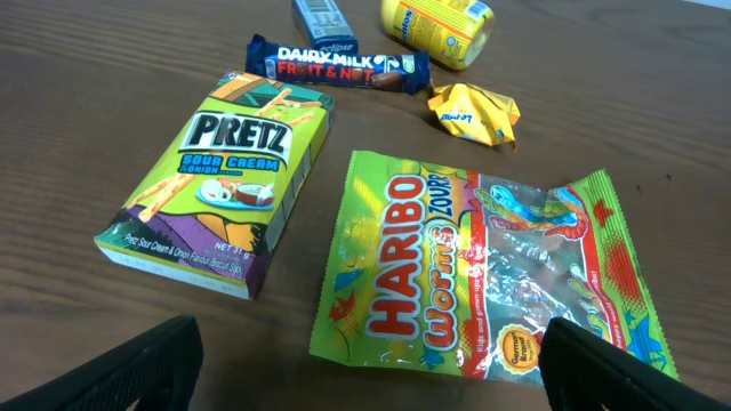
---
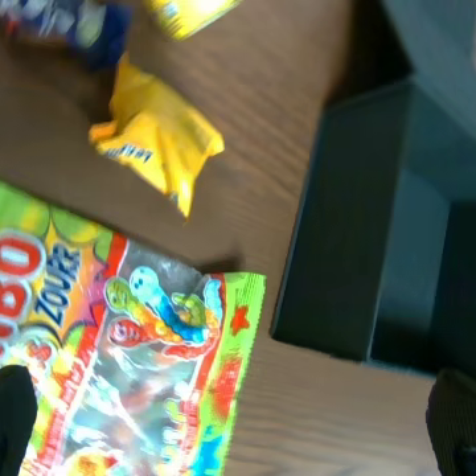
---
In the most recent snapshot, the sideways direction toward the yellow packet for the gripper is left.
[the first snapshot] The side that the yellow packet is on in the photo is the right.
